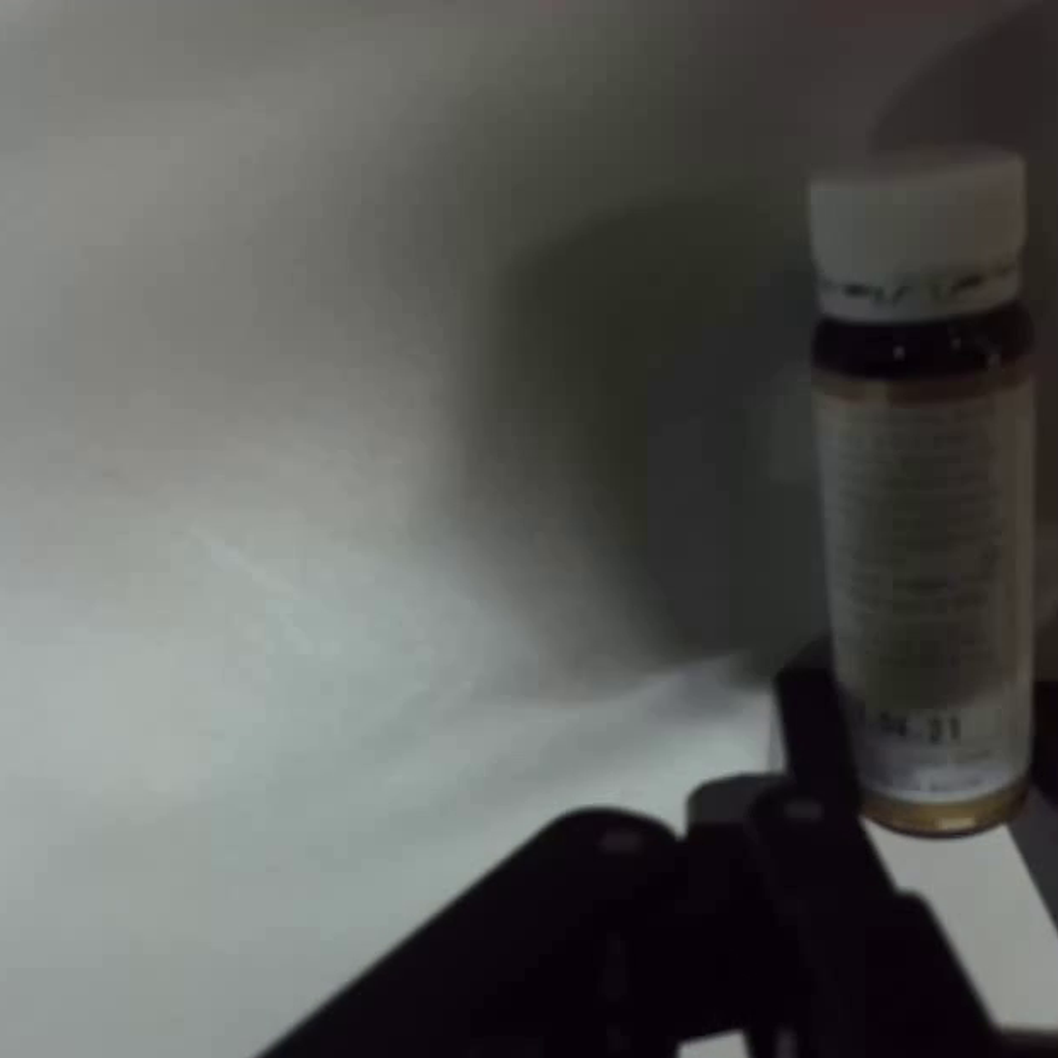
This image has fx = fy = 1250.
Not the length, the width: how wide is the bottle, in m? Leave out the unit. 0.024
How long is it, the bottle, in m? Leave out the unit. 0.077
